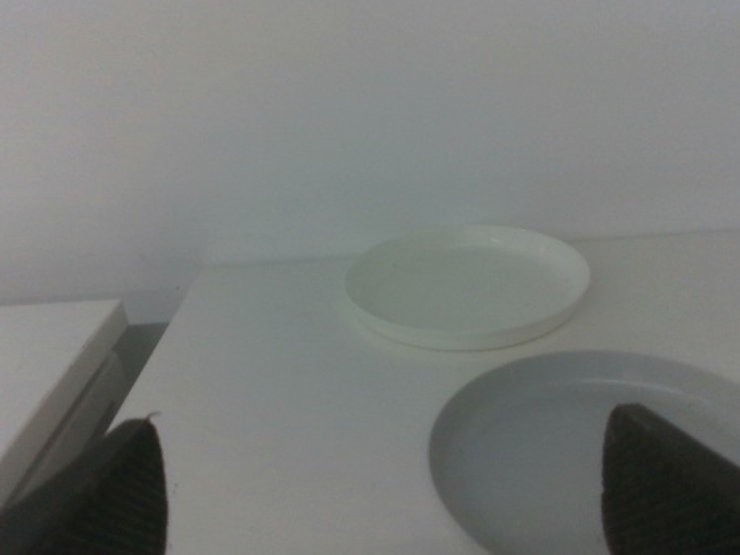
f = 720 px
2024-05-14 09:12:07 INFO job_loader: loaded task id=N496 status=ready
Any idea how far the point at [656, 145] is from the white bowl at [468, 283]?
196 mm
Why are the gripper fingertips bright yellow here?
They aren't yellow, the fingertips at the bottom edge are black.
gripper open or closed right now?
Open, fingers wide apart
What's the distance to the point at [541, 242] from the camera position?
619 mm
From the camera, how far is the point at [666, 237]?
644 mm
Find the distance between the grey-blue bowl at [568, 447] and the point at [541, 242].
255 mm
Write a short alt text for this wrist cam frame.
Two shallow round dishes, one white and one grey, on a white tabletop against a pale wall.
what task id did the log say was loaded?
N496
